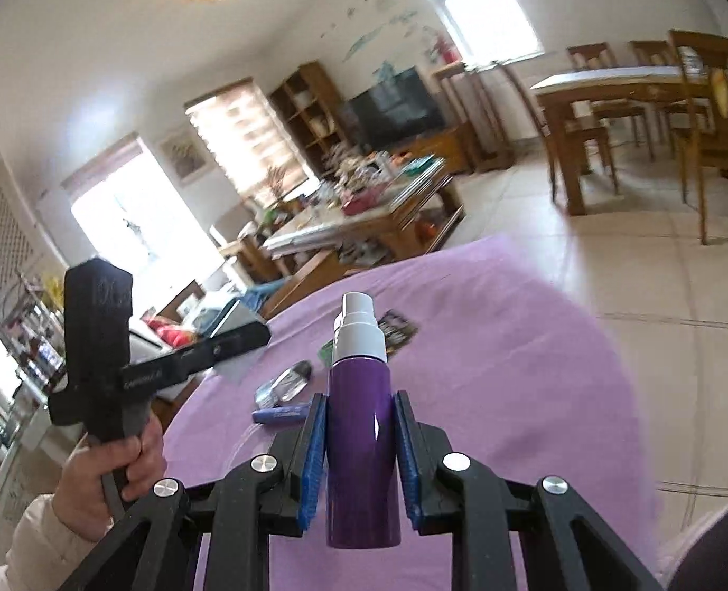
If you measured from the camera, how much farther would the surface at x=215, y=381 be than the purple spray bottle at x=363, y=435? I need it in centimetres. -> 36.8 centimeters.
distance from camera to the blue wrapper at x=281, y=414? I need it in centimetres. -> 31.6 centimeters.
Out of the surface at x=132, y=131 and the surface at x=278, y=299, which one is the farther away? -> The surface at x=132, y=131.
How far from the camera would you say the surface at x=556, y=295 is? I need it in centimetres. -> 26.2 centimeters.
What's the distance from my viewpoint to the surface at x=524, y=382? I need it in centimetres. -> 21.6 centimeters.
